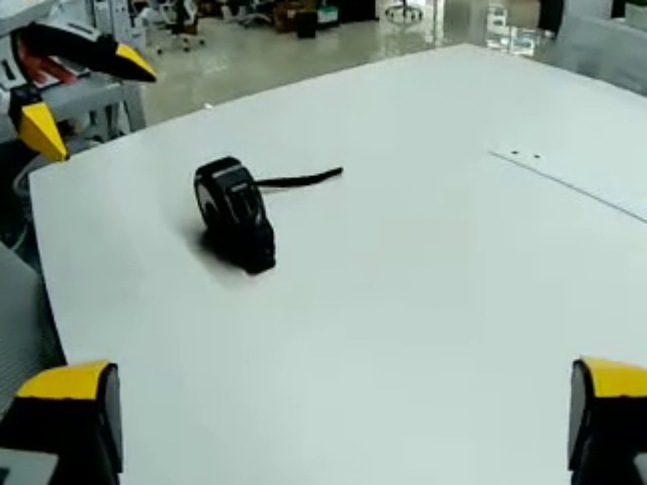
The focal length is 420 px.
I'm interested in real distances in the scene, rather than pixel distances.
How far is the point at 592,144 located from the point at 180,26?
4.69m

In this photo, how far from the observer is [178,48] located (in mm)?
4194

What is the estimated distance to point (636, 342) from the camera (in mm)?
287

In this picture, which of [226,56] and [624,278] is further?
[226,56]

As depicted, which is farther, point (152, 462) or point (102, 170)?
point (102, 170)

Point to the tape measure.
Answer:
(234, 216)

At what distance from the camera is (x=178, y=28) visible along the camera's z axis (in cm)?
415.3

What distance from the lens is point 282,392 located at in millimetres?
292

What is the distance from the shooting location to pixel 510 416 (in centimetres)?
26.0

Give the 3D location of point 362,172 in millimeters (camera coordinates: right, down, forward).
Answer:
(49, -88, 525)

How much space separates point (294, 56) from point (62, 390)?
4.00 m

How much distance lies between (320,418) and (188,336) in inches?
5.05

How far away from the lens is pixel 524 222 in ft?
1.42

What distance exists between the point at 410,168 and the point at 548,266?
0.748 ft

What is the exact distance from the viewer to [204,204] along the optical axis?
402 mm

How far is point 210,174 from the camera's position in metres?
0.37

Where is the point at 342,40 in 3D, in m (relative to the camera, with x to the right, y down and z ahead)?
(0.187, -2.124, 4.098)

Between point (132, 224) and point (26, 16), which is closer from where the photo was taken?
point (26, 16)
